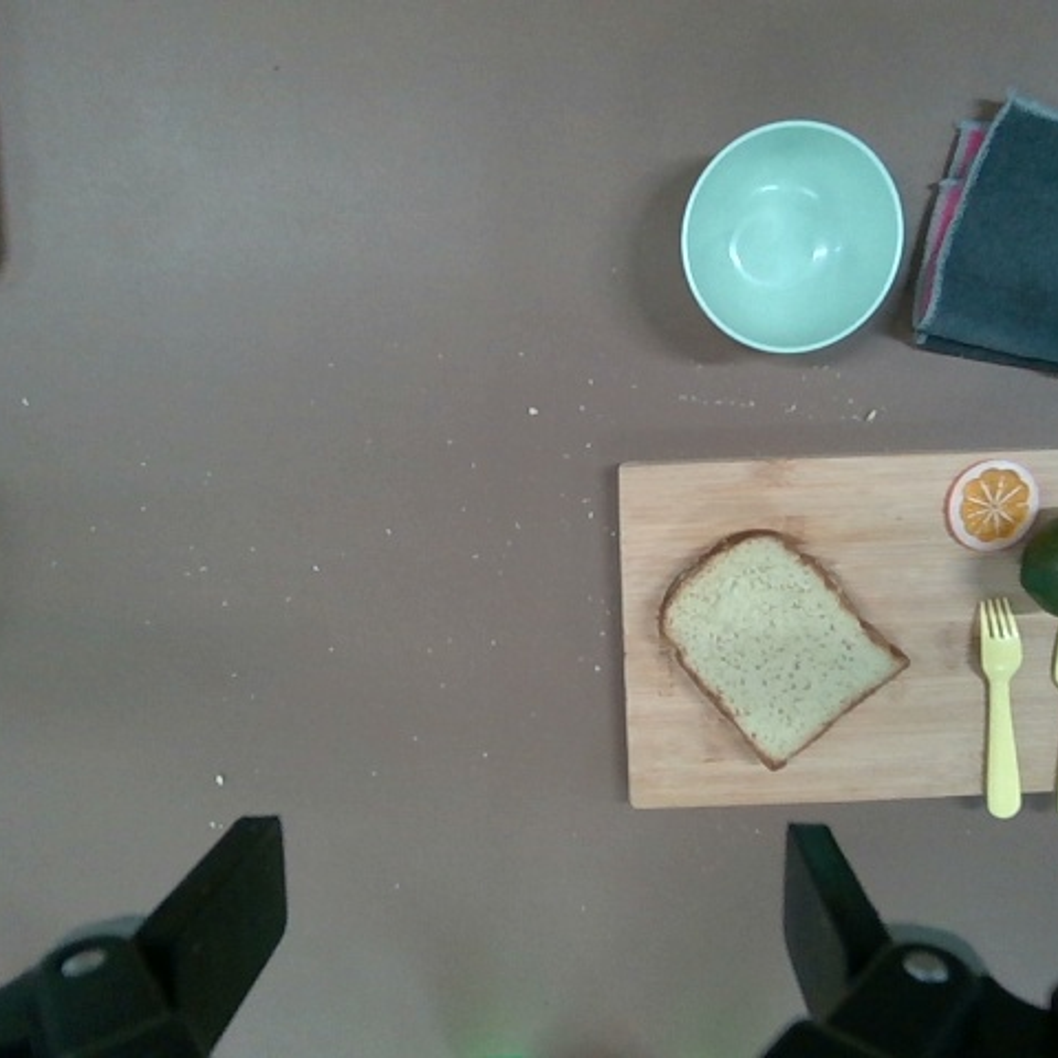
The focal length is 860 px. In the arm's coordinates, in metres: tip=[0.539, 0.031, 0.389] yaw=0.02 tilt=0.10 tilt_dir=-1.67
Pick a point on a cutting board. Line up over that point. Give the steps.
Cutting board: pixel (865, 512)
Spot straight below the gripper: (582, 495)
Offset right in the image ≈ 0.178 m
Offset up in the image ≈ -0.009 m
Image right, in the arm's axes = (cos(yaw), sin(yaw)) = (cos(0.02), sin(0.02)) = (1.000, 0.020)
Image up, in the arm's axes = (-sin(yaw), cos(yaw)) = (-0.020, 1.000)
Move = offset right × image right + offset up × image up = 0.178 × (1.000, 0.020) + (-0.009) × (-0.020, 1.000) = (0.178, -0.005) m
Target = tip + move = (0.539, 0.031) + (0.178, -0.005) = (0.717, 0.026) m
Length of the move = √(0.178² + (-0.005)²) = 0.178 m
Lined up before moving (within 0.02 m)? 0.178 ≥ 0.02, so no
